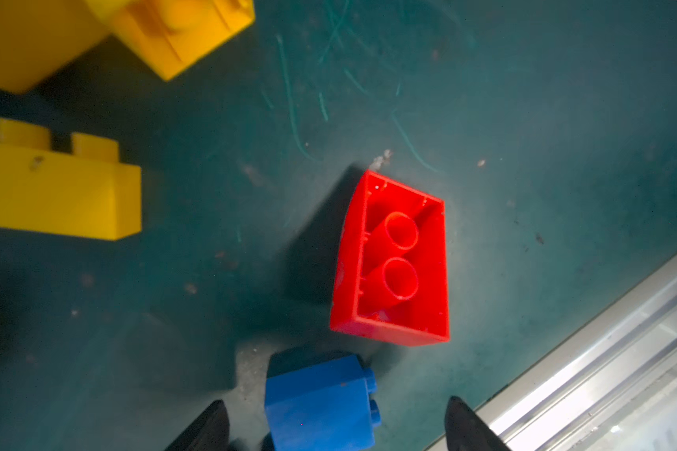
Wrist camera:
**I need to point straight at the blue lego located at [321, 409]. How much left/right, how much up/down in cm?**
Left by 0.5 cm, then down by 0.7 cm

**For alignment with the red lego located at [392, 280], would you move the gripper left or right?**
Right

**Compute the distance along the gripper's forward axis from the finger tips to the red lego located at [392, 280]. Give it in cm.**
1.3 cm

